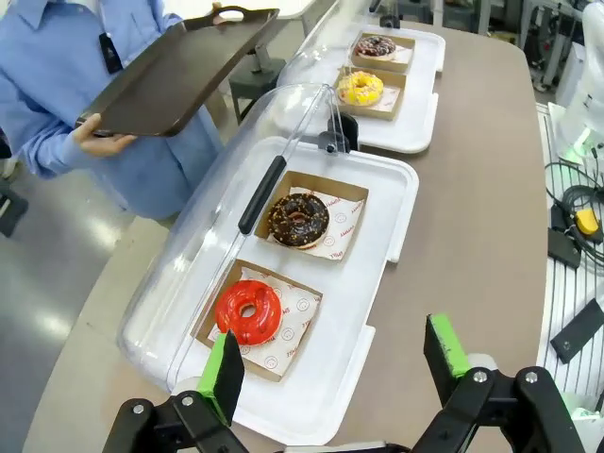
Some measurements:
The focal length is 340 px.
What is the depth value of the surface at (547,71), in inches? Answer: ~69.5 in.
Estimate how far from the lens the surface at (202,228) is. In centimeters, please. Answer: ~34.2 cm.
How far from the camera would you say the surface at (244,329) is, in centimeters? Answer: ~43.0 cm.
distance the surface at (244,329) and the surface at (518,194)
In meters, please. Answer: ~0.499 m.
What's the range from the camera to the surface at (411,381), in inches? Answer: ~15.7 in.
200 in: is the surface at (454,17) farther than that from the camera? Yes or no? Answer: No.
